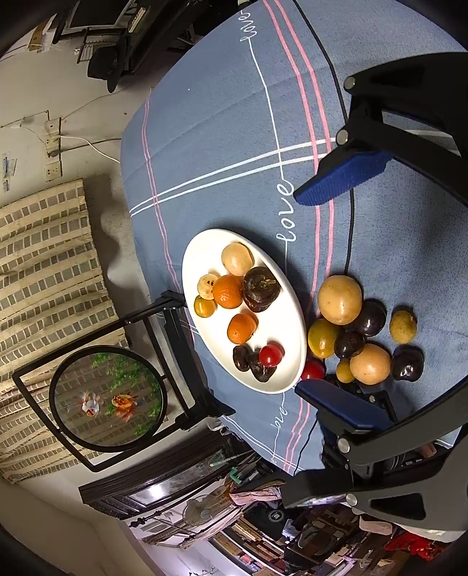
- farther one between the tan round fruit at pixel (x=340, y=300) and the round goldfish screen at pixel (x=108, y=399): the round goldfish screen
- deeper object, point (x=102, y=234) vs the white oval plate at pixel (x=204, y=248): point (x=102, y=234)
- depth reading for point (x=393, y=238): 14 cm
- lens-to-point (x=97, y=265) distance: 83 cm
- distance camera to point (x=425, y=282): 13 cm
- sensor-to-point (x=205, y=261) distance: 34 cm
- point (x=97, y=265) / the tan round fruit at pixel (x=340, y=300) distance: 96 cm
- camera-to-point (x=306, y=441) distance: 33 cm
